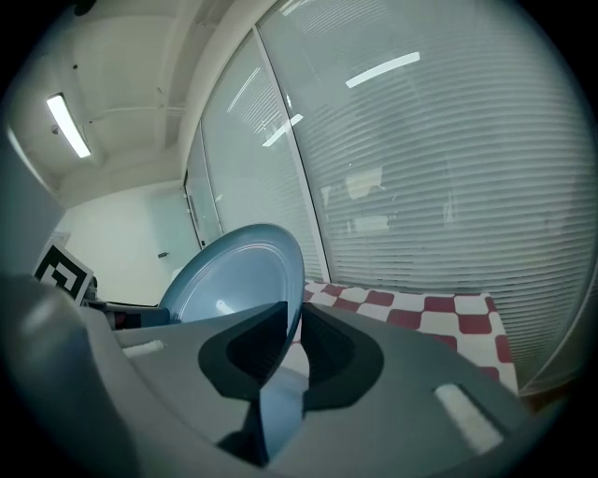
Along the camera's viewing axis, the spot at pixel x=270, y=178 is 61.5 cm out.
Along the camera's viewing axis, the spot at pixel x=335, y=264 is 52.3 cm out.
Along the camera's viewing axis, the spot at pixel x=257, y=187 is 69.7 cm out.
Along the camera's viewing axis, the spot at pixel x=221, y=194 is 102.7 cm out.
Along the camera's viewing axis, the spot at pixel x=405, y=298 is 33.9 cm out.
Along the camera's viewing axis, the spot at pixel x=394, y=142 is 28.2 cm out.
